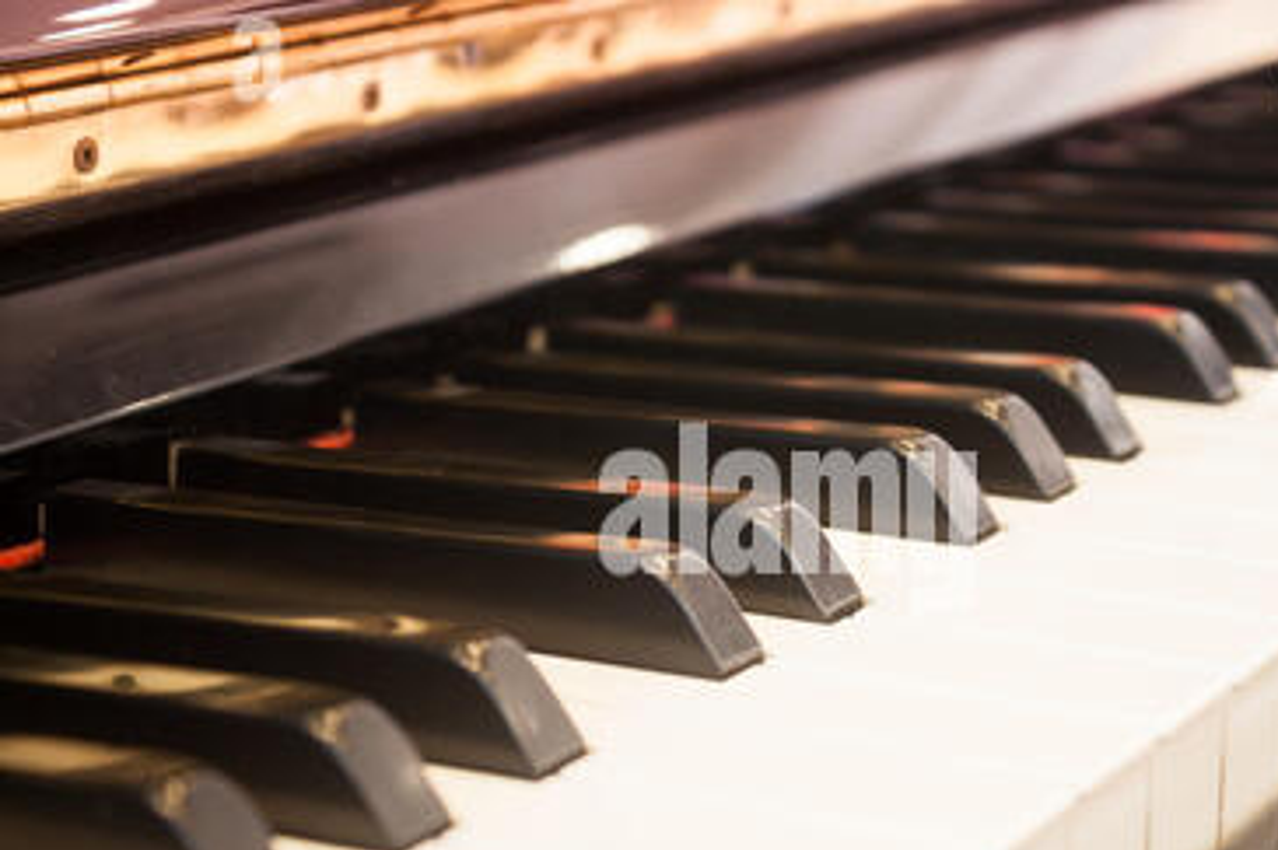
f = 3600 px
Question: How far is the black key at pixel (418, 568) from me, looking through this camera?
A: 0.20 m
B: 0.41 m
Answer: B

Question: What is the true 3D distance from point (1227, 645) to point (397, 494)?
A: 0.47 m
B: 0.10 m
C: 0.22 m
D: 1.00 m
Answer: B

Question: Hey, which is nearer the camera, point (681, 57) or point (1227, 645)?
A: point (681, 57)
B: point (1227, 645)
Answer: B

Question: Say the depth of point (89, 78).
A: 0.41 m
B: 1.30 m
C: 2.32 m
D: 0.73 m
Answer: A

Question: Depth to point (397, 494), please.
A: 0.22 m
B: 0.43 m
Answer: B

